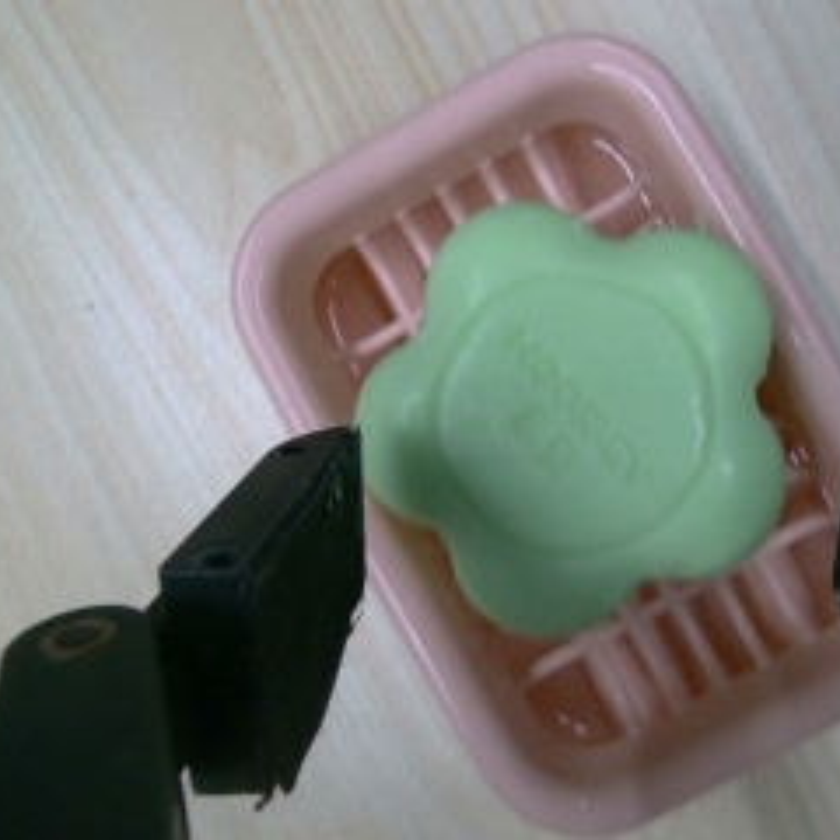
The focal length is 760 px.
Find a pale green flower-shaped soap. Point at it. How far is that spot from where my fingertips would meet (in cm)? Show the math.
Where the fingertips would meet: at (587, 463), depth ~ 11.2 cm
Pale green flower-shaped soap: at (572, 442), depth ~ 10.6 cm
Ahead = object depth - fingertip depth = 10.6 - 11.2 = -0.6 cm
Right of the fingertips ~ -0.3 cm
Down from the fingertips ~ -0.3 cm
Distance = sqrt(ahead**2 + right**2 + down**2) = sqrt((-0.6)**2 + (-0.3)**2 + (-0.3)**2) = 0.7 cm
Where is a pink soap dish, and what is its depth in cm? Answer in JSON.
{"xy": [614, 719], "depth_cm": 13.9}
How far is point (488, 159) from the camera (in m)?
0.137
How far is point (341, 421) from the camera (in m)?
0.130
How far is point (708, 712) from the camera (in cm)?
13.1
